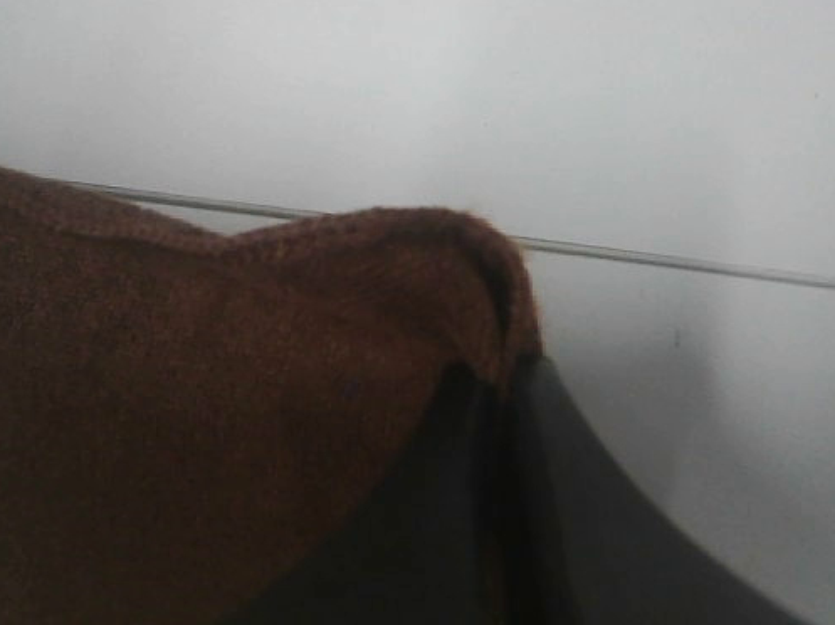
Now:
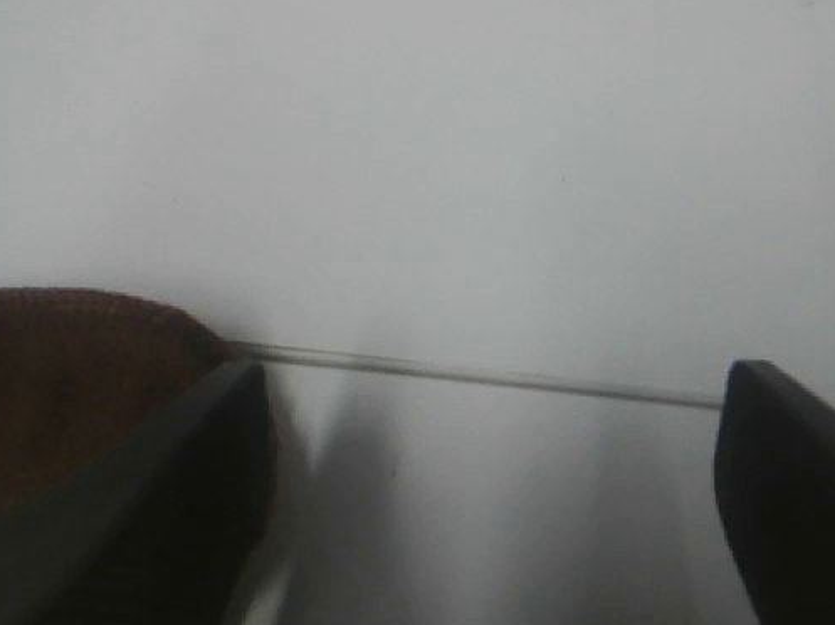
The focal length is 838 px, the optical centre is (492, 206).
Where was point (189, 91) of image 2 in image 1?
[481, 47]
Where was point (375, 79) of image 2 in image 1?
[633, 27]
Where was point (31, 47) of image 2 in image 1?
[358, 15]
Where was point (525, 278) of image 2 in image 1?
[770, 209]
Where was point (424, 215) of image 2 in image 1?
[681, 154]
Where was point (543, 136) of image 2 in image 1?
[787, 76]
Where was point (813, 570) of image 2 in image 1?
on the gripper
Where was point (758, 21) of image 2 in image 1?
out of view
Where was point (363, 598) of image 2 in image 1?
[649, 451]
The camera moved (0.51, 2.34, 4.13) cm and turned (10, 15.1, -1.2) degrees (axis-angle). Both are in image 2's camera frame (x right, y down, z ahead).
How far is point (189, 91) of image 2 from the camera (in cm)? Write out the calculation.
Match in image 1: (481, 47)
Lens distortion: small
Without the rotation = (481, 47) rotated by (-10, -15.1, 1.2) degrees = (258, 190)
Disparity in y = 190 - 91 = 99 px
Pixels from centre = 190 - 206 = -16 px
Depth = (focal length * move down - pixels from centre * move ahead) / disparity = (838 * 2.34 - (-16) * 4.13) / 99 = (1960.92 - (-66.08)) / 99 = 2027 / 99 = 20.5 cm
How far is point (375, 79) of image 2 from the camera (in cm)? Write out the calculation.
Match in image 1: (633, 27)
Lens distortion: small
Without the rotation = (633, 27) rotated by (-10, -15.1, 1.2) degrees = (412, 178)
Disparity in y = 178 - 79 = 99 px
Pixels from centre = 178 - 206 = -28 px
Depth = (focal length * move down - pixels from centre * move ahead) / disparity = (838 * 2.34 - (-28) * 4.13) / 99 = (1960.92 - (-115.64)) / 99 = 2076.56 / 99 = 21.0 cm
